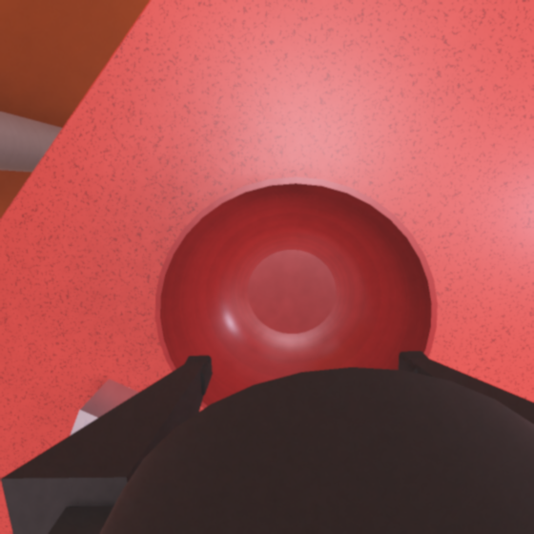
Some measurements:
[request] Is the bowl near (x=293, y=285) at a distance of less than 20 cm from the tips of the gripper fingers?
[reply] Yes
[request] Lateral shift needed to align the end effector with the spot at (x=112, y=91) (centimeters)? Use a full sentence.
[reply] I need to move sideways to line up with the spot at (x=112, y=91), and the move is 11.6 cm to the left.
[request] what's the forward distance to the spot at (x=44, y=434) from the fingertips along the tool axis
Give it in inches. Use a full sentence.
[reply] Ignoring sideways offset, the spot at (x=44, y=434) is ahead of the fingertips along the approach axis by 4.9 in.
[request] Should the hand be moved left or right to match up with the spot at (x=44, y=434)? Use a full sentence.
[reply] In this image, the spot at (x=44, y=434) sits on the gripper's left.
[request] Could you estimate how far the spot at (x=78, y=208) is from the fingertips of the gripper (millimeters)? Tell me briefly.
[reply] The spot at (x=78, y=208) sits 196 mm from the gripper's fingertips.
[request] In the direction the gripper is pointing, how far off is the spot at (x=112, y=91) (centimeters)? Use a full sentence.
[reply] In the gripper's forward direction, the gap from the tips to the spot at (x=112, y=91) measures 11.0 cm.
